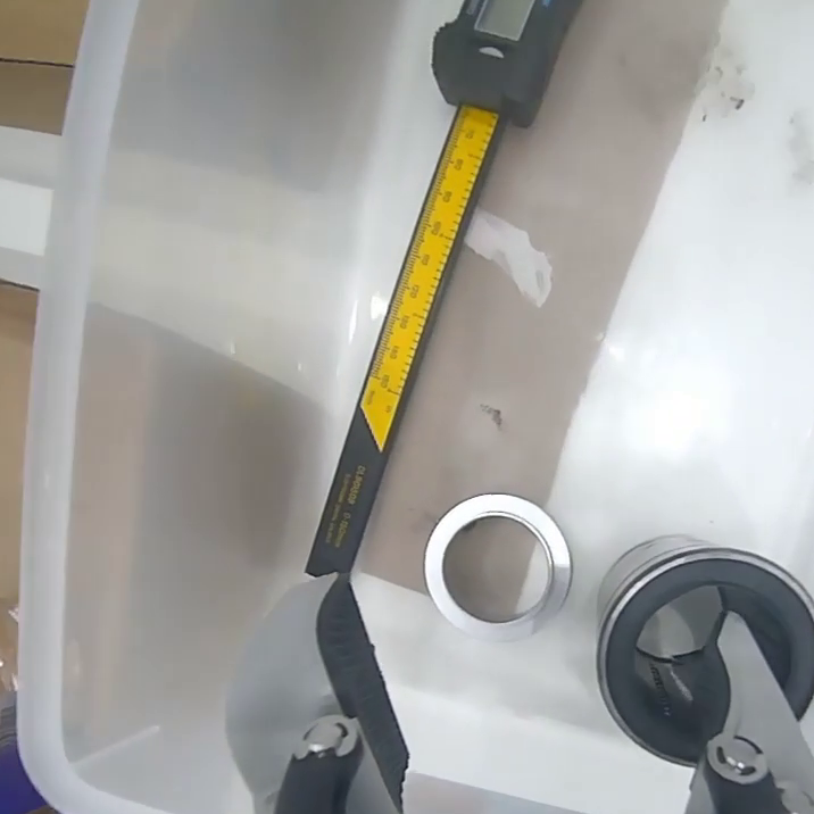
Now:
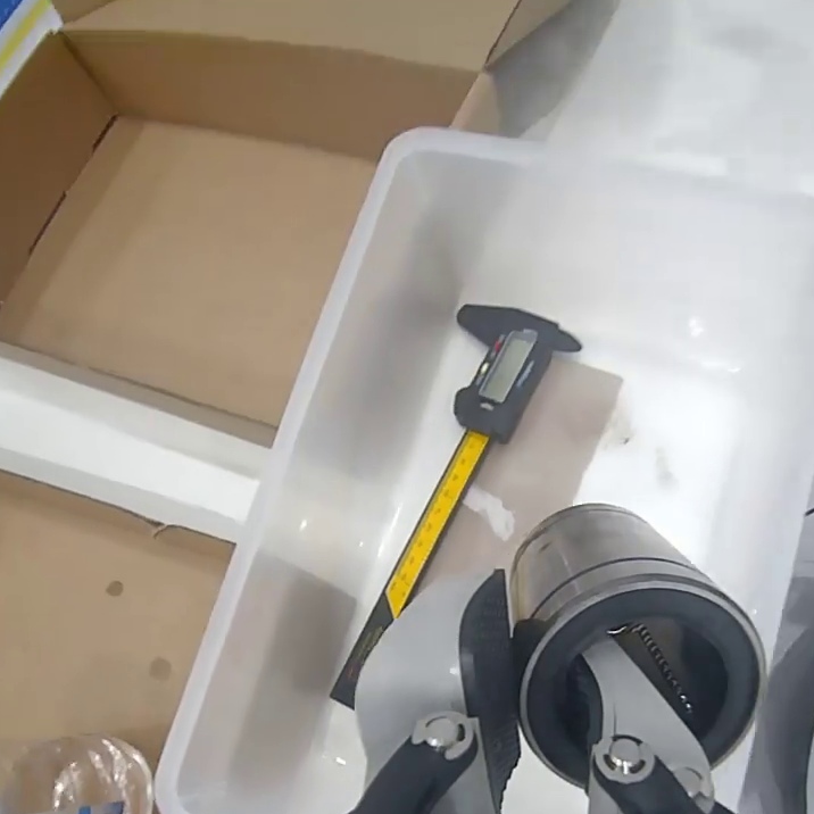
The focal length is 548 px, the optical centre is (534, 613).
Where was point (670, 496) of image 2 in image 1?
[813, 203]
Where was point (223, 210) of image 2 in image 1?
out of view
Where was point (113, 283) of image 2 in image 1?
out of view
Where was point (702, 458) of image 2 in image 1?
out of view
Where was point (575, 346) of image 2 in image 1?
out of view
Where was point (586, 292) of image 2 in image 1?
out of view
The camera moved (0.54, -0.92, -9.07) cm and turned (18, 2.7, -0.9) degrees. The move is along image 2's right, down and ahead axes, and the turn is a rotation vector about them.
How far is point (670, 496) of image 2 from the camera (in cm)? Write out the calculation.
Same point in image 1: (813, 203)
Lens distortion: too large to triangulate
Estimated depth ≈ 28.9 cm
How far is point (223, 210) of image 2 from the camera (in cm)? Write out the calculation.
Same point in image 1: out of view, so can't triangulate
Estimated depth ≈ 34.1 cm
